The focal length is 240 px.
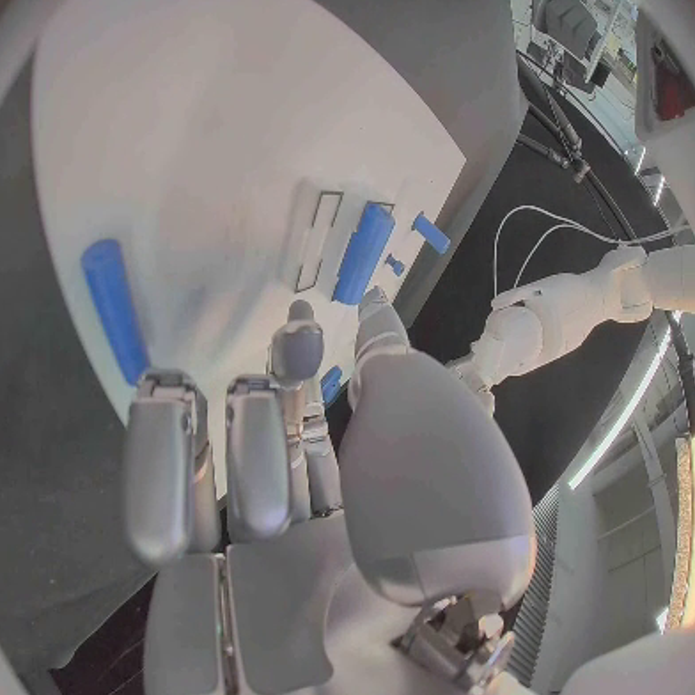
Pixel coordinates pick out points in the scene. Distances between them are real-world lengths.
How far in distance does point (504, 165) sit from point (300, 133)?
2.384 feet

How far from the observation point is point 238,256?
0.109 meters

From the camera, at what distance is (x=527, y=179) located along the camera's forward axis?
0.507 m

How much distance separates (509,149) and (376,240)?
0.615m

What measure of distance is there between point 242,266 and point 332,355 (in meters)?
0.210

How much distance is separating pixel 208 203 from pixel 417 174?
0.629ft

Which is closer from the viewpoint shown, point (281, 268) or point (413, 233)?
point (281, 268)

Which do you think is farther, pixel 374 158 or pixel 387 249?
pixel 387 249

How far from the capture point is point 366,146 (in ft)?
0.429

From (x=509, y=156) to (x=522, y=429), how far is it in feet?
2.940

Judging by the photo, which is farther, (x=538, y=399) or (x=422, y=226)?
(x=538, y=399)

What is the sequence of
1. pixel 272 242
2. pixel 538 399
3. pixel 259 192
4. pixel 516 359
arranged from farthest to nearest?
1. pixel 538 399
2. pixel 516 359
3. pixel 272 242
4. pixel 259 192

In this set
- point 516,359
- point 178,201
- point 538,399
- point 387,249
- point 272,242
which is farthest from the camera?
point 538,399

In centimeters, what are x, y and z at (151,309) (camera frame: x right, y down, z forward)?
(-8.5, -1.5, 8.3)

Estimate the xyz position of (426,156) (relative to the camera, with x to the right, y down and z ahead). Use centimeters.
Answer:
(7.3, -14.5, 19.4)

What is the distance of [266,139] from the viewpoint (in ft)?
0.276

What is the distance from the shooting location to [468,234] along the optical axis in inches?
25.56

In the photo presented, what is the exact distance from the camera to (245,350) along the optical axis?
16.0cm

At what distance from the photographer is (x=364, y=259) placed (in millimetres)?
161

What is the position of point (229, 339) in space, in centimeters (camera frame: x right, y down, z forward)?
(-7.4, -0.5, 13.9)

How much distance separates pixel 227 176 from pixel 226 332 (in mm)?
75

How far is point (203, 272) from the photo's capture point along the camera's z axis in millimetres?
97

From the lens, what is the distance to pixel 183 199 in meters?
0.071
